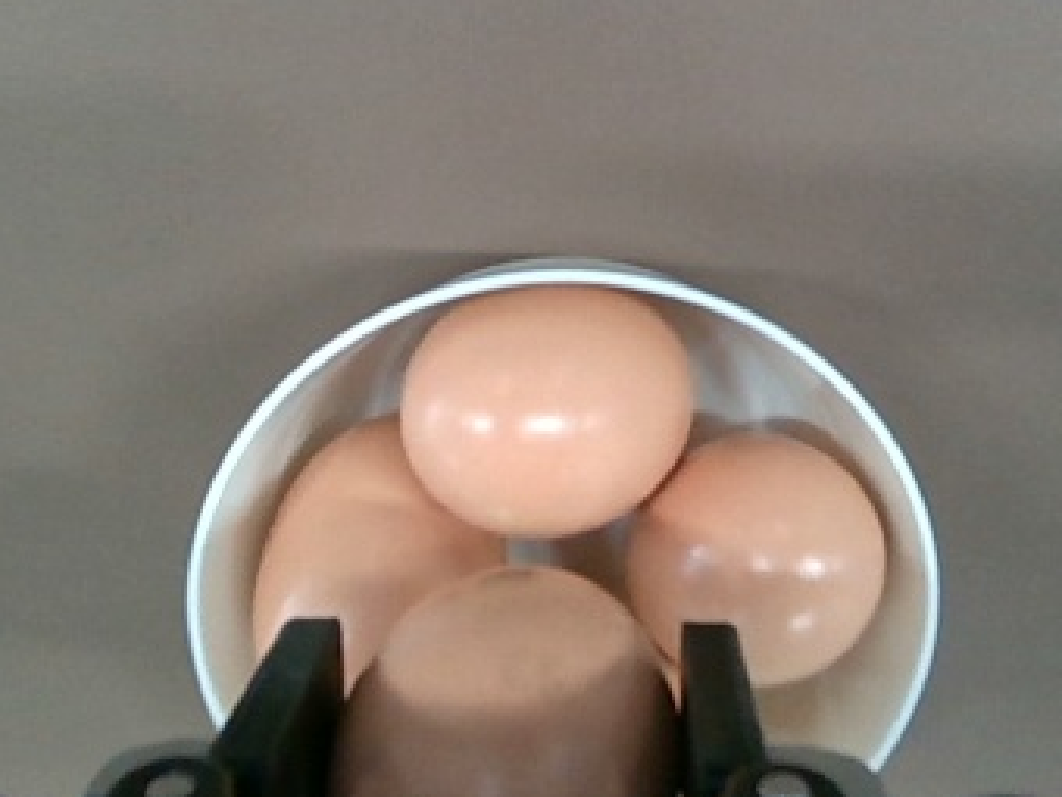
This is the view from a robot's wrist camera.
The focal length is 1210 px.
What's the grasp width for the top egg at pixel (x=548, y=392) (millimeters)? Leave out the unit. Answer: 47
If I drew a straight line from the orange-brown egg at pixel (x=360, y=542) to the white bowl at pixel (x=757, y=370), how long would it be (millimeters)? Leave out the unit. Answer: 73
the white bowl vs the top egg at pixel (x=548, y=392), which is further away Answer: white bowl
